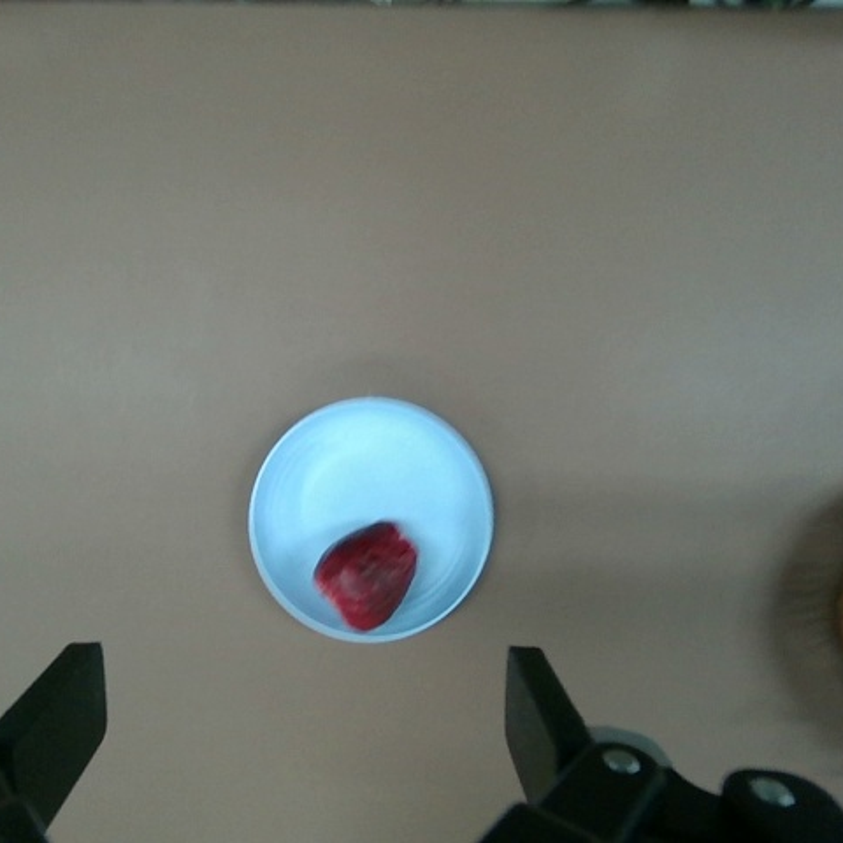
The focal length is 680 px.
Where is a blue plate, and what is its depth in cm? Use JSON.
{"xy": [367, 461], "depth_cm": 57.9}
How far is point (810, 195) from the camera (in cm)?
57.2
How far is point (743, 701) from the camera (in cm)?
57.2
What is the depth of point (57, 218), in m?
0.596
